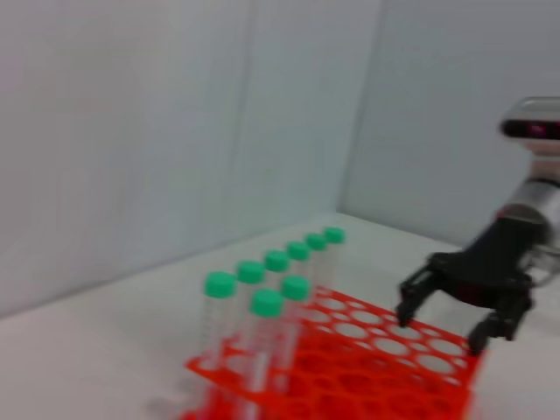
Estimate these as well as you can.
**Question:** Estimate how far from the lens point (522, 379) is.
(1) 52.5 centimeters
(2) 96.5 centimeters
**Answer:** 1

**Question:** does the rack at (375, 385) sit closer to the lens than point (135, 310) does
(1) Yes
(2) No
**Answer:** 1

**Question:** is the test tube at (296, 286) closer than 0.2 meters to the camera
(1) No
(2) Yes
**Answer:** 1

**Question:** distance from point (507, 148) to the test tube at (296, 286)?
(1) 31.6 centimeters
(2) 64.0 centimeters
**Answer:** 2

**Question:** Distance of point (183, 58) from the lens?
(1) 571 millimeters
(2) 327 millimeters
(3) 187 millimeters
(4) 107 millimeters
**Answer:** 1

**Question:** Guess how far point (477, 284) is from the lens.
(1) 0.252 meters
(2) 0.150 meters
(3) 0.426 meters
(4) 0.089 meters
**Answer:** 3

